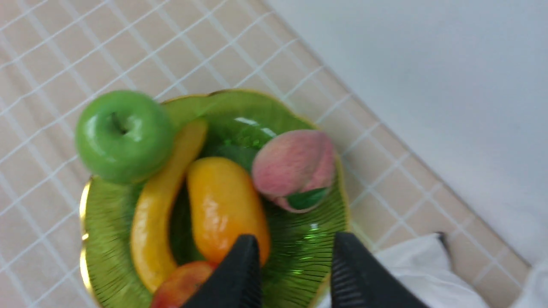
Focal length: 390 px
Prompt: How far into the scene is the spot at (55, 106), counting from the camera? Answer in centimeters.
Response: 42.7 cm or so.

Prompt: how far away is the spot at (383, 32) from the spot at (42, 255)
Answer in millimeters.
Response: ~388 mm

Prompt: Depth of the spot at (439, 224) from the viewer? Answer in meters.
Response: I'd estimate 0.403 m.

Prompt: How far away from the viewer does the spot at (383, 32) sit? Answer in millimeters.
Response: 349 mm from the camera.

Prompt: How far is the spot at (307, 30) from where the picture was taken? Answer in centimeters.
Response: Maybe 44.8 cm.

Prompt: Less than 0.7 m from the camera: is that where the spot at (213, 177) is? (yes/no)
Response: Yes

